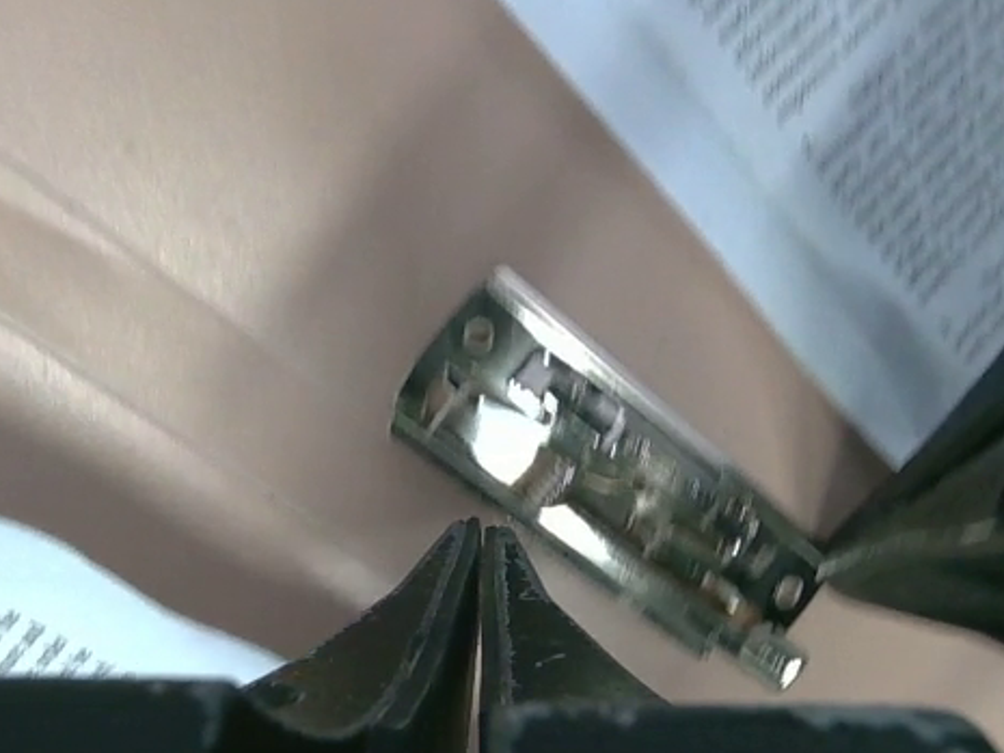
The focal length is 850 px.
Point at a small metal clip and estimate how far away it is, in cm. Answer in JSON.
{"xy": [508, 400], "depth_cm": 15.5}
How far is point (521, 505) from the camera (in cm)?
16.1
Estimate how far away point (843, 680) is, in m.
0.19
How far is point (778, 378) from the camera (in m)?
0.17
